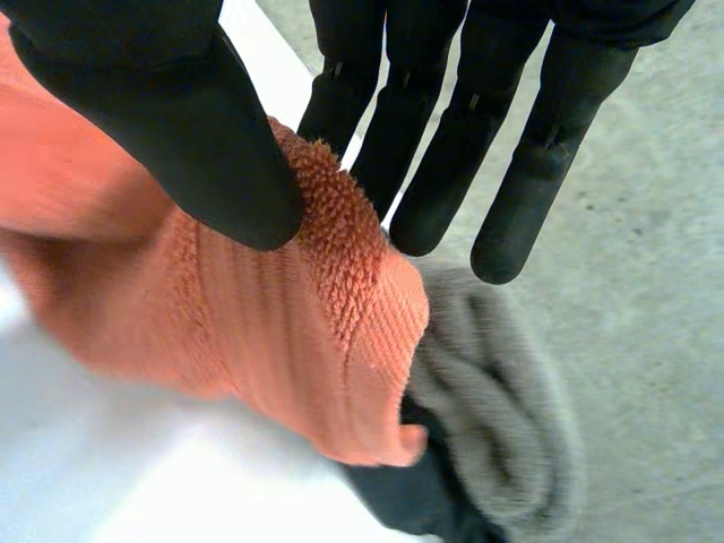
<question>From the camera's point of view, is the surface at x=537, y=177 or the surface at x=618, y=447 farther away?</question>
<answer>The surface at x=618, y=447</answer>
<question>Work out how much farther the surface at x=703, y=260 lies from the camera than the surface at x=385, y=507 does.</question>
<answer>34.1 centimeters</answer>
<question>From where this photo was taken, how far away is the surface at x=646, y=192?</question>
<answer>60.0 centimeters</answer>
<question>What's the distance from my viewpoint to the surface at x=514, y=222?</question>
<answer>11.7 centimeters</answer>
